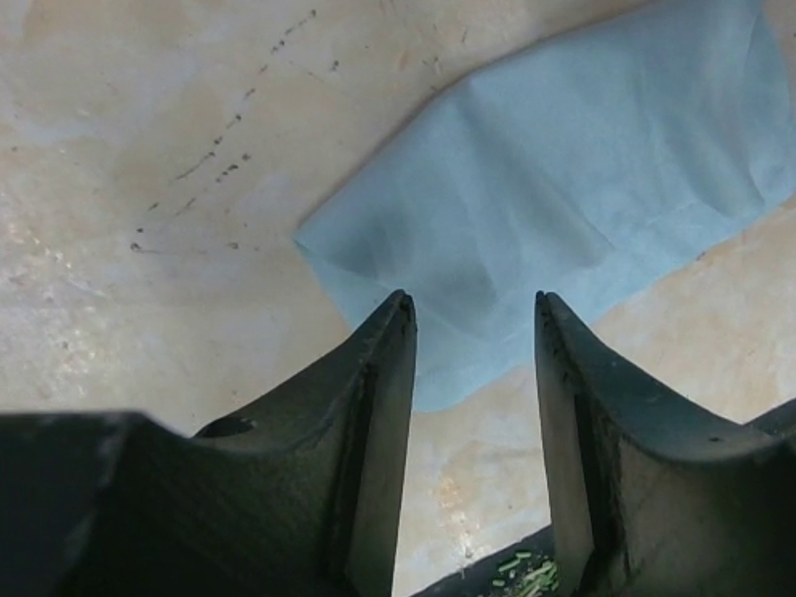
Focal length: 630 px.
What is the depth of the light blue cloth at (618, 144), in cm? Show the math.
Actual span ~ 13.9 cm
Endpoints: (343, 313), (777, 48)
Span in pixels = sqrt((777 - 343)**2 + (313 - 48)**2) = 509 px
Distance from the camera = focal length * actual span / span in pixels = 630 * 13.9 / 509 = 17.2 cm
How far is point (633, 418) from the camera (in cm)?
7.7
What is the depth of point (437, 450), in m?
0.18
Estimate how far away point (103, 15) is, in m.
0.13
